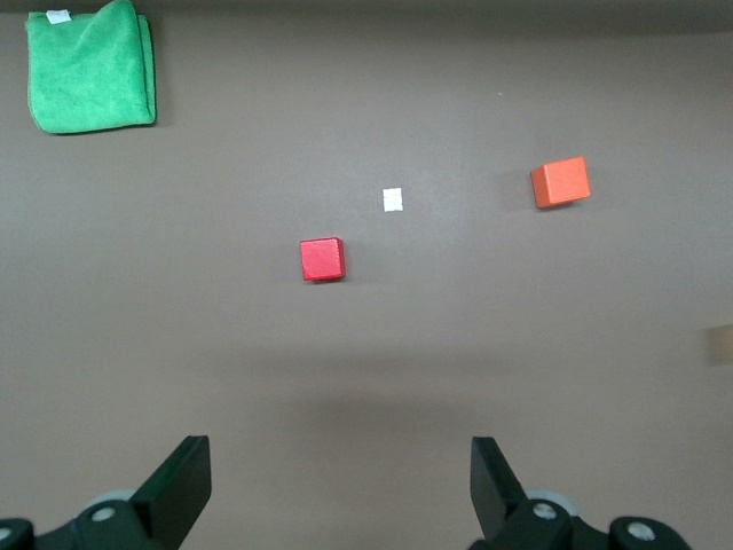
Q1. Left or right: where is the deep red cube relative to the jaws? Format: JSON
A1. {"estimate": "left"}

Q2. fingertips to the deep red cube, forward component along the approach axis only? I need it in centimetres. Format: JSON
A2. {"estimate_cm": 39.3}

